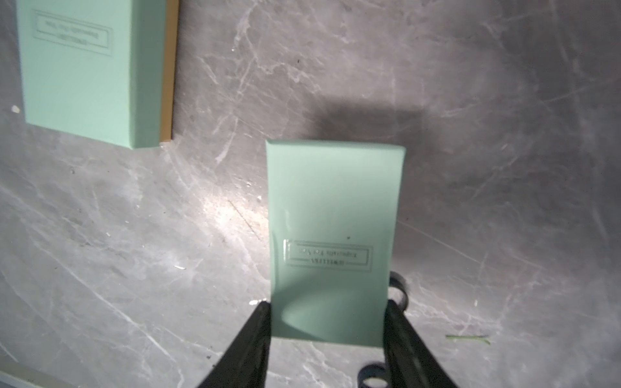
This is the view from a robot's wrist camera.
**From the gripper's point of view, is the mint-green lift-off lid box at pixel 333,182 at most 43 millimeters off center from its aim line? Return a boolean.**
False

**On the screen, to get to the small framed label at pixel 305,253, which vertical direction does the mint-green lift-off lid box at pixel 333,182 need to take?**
down

